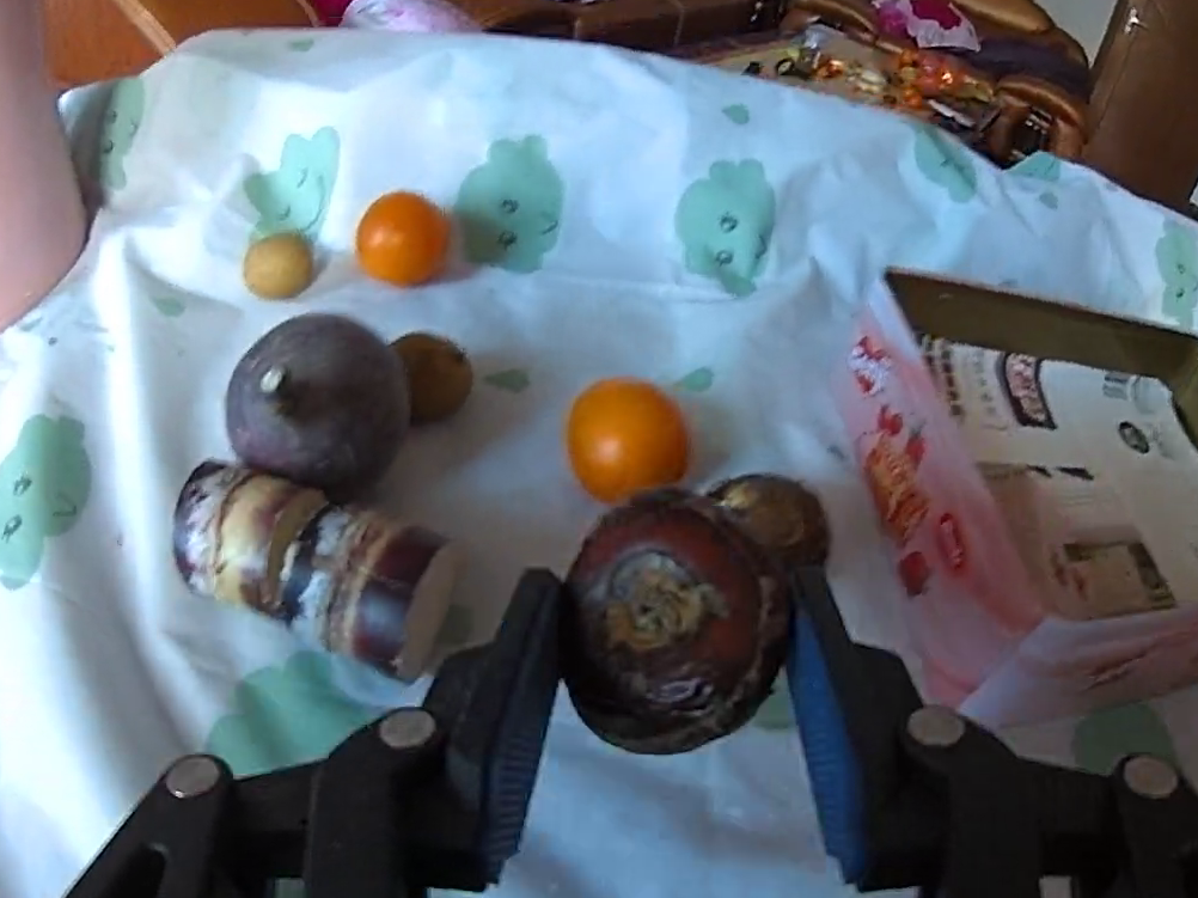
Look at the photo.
Turn the image a quarter turn counterclockwise. Which of the purple-brown round fruit at 676,636 or the dark brown fruit at 436,361 would then be further left?
Answer:
the dark brown fruit
Which statement about distance from the camera is true: the dark brown fruit at 436,361 is nearer or the purple-brown round fruit at 676,636 is nearer?
Answer:
the purple-brown round fruit is nearer
Stretching a string straight from the camera to each, which of the dark brown fruit at 436,361 or the purple-brown round fruit at 676,636 needs less string?
Answer:
the purple-brown round fruit
If a cursor moved straight across the picture from left to right, would it pass the dark brown fruit at 436,361 before the purple-brown round fruit at 676,636?
Answer:
yes
Starting at the purple-brown round fruit at 676,636 and applying the offset to the dark brown fruit at 436,361 twice, on which side of the dark brown fruit at 436,361 do you land, left or right?
Answer:
left
